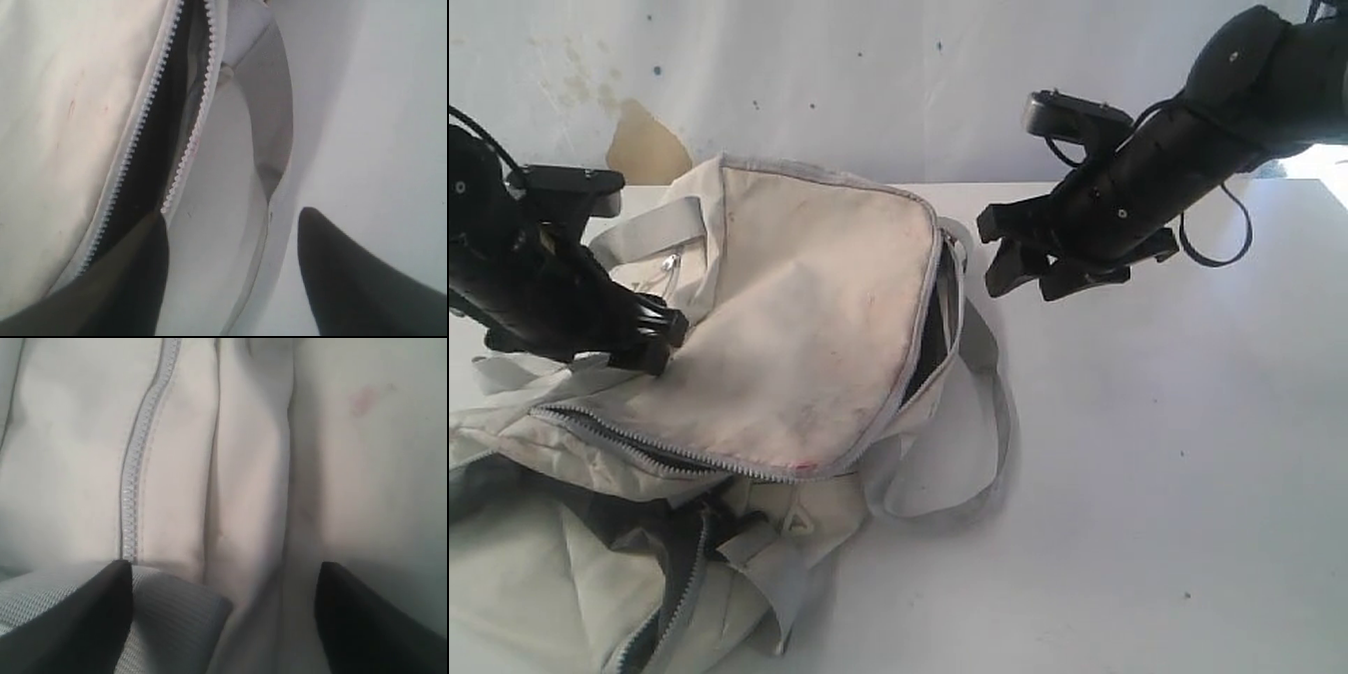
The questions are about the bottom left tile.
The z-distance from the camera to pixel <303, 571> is 126mm.
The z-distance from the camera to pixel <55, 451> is 164mm.
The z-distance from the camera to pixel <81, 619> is 79mm.
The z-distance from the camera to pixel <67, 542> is 155mm.
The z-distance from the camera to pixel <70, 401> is 165mm.
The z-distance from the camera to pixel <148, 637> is 109mm.
